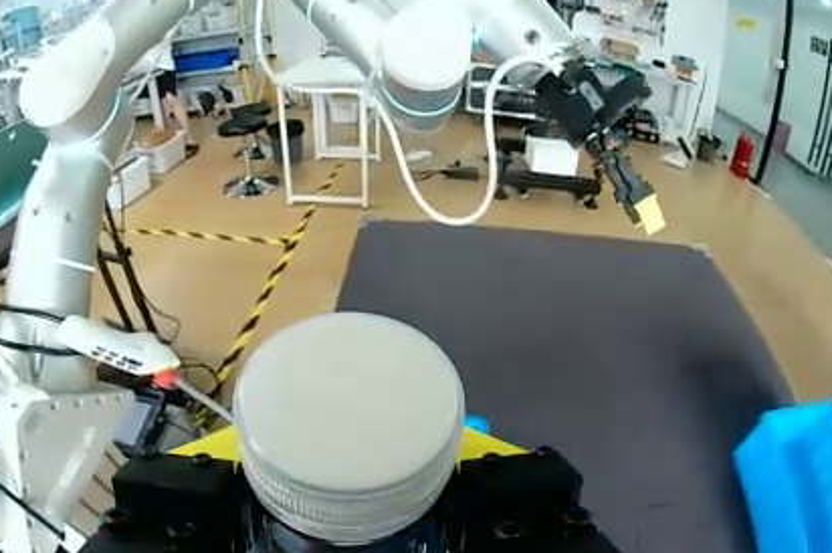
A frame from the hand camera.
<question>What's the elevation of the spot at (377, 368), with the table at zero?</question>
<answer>~31.1 cm</answer>
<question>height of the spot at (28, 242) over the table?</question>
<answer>~17.1 cm</answer>
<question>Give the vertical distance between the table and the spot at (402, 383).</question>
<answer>~31.1 cm</answer>
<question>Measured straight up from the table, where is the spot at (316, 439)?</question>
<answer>~31.0 cm</answer>
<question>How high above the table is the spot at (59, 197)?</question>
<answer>~20.0 cm</answer>
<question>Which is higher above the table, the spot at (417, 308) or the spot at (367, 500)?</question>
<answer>The spot at (367, 500)</answer>
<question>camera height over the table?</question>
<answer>~37.2 cm</answer>
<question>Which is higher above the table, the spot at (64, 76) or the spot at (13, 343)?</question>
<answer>The spot at (64, 76)</answer>
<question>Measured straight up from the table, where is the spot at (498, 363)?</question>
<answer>~0.0 cm</answer>
